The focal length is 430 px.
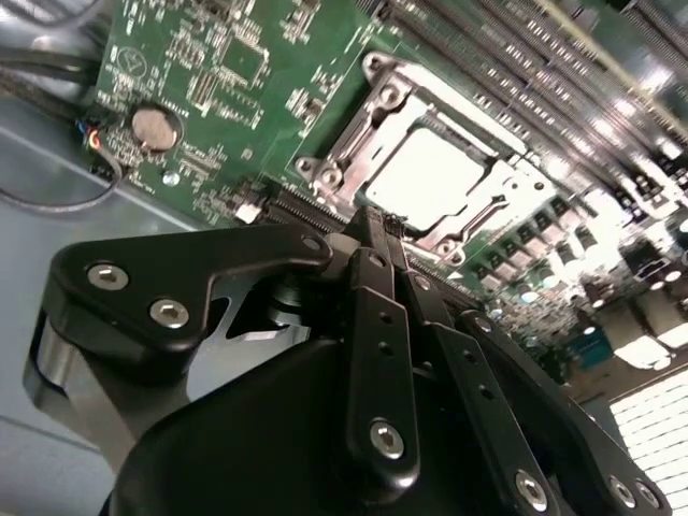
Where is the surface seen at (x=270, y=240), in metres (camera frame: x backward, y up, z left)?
(-0.105, 0.004, 0.018)

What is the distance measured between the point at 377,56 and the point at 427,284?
9.6 cm

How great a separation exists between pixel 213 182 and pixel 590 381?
0.801 feet

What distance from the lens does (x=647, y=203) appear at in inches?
7.16

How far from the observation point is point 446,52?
0.530 feet

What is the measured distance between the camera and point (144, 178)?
21.6 centimetres

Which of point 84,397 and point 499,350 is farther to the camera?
point 499,350

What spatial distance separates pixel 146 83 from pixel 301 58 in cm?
7.0

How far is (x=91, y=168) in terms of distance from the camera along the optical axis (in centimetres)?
20.3

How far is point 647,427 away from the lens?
0.709ft

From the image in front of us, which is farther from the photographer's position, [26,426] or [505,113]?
[505,113]

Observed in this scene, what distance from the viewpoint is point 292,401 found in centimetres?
7.2

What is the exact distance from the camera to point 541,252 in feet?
0.70

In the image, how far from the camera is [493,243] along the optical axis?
0.724 ft

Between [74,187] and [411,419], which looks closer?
[411,419]

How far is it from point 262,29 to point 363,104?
0.161 feet

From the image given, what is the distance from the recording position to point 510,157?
0.614ft

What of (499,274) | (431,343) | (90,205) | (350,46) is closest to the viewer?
(431,343)

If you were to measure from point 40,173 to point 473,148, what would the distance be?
0.20 meters

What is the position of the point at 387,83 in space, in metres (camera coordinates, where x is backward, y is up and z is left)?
(-0.169, 0.069, -0.018)

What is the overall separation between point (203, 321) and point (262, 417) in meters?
0.02

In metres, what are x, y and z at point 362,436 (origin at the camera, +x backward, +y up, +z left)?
(-0.062, -0.026, -0.003)

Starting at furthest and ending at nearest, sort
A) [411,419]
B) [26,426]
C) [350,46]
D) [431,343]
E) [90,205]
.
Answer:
[90,205]
[350,46]
[26,426]
[431,343]
[411,419]
